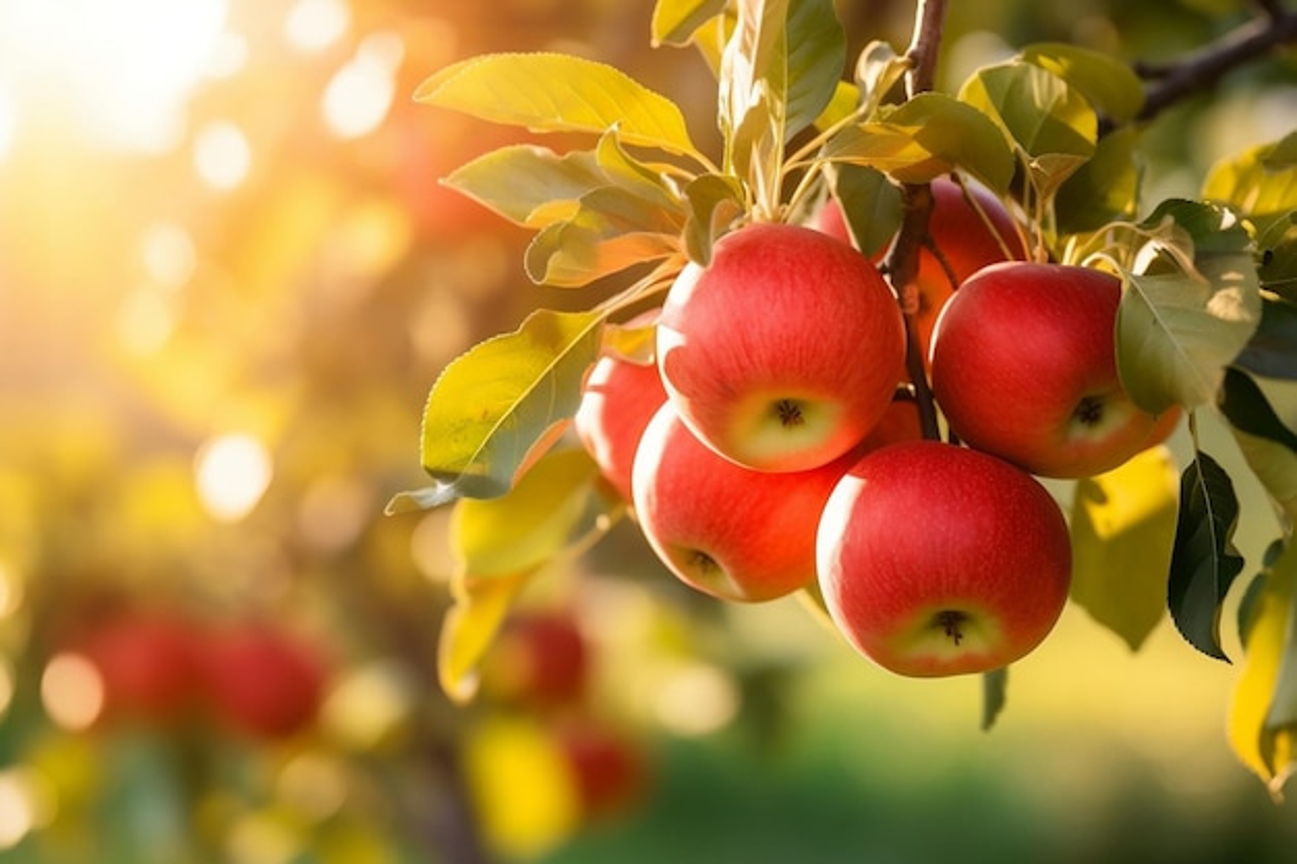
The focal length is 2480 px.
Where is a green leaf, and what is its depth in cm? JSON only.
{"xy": [558, 98], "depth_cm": 78.0}
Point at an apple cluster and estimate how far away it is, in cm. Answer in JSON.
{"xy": [848, 438], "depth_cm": 73.7}
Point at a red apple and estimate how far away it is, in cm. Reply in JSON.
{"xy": [941, 560], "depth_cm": 71.5}
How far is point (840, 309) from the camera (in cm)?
71.6
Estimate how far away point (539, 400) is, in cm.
74.9
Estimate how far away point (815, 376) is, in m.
0.72
